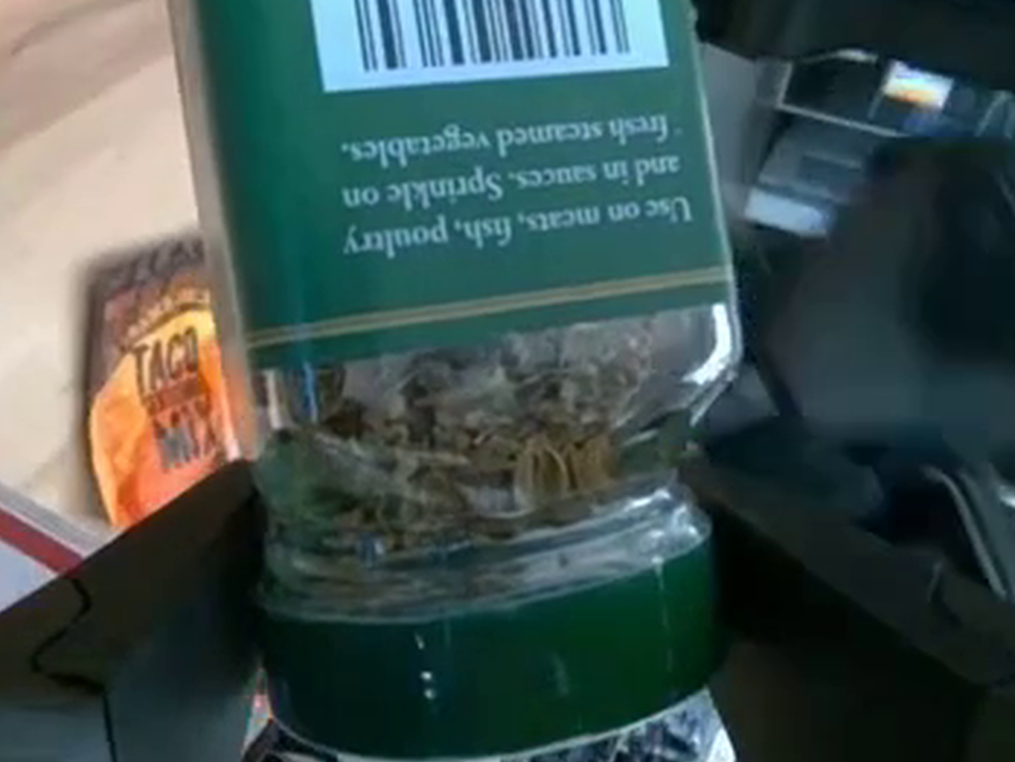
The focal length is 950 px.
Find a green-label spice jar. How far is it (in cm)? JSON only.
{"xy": [472, 248], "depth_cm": 7.8}
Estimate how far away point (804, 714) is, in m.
0.078
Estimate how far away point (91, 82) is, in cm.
28.8
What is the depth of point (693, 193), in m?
0.082
